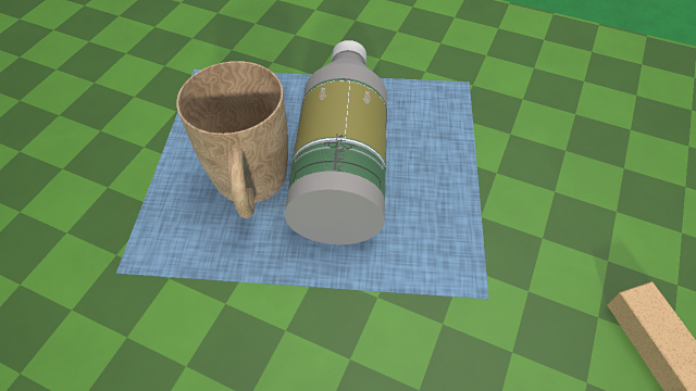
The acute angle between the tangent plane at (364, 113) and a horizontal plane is 30°.
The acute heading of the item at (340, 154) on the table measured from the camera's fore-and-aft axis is 4°.
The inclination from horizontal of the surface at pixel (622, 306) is 89°.
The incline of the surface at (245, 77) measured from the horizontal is 89°.
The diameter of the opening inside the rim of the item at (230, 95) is 69 millimetres.
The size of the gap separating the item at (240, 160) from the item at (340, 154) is 6 millimetres.
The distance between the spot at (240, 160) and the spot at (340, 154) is 65 millimetres.
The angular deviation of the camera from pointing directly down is 36°.
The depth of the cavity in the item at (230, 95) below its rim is 81 millimetres.
